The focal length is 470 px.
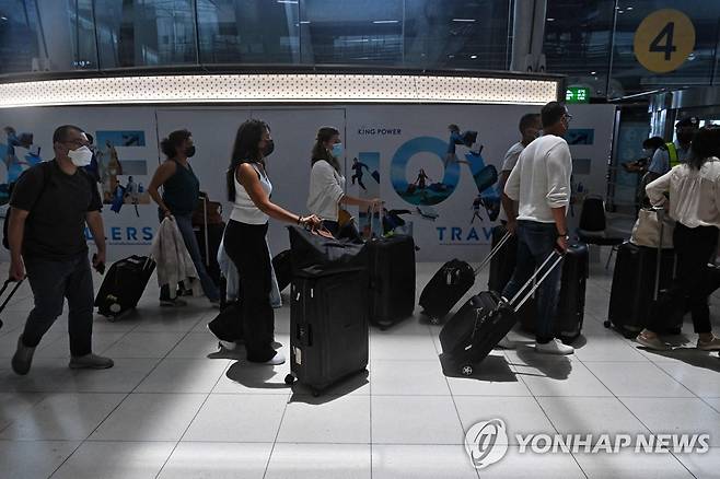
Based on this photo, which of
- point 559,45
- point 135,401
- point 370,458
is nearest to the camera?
point 370,458

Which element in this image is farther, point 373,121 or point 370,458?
point 373,121

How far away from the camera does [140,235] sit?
235 inches

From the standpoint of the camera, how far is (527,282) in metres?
3.11

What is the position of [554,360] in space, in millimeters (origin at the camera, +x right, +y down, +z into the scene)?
(1350, 840, 3293)

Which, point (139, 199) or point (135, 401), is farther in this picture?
point (139, 199)

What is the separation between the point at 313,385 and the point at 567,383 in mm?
1568

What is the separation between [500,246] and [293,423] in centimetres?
221

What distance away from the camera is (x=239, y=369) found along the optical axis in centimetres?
313

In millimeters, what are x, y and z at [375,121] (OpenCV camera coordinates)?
(190, -1408, 5672)

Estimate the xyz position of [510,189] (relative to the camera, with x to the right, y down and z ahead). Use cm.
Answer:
(111, -37, 348)

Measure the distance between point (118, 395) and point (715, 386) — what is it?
3581 mm

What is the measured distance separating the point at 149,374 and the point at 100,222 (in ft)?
3.42

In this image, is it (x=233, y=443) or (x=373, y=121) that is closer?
(x=233, y=443)

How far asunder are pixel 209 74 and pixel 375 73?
6.31ft

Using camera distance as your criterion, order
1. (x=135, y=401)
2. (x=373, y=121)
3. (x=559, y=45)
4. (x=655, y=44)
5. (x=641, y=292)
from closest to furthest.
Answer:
(x=135, y=401), (x=641, y=292), (x=373, y=121), (x=655, y=44), (x=559, y=45)

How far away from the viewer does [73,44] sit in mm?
6910

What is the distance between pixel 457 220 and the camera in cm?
593

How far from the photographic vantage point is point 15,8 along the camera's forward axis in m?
7.91

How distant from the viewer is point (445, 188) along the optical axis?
19.2ft

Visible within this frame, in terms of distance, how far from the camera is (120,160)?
5.80 meters

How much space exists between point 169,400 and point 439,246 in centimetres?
398

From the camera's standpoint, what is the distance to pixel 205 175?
5855 millimetres
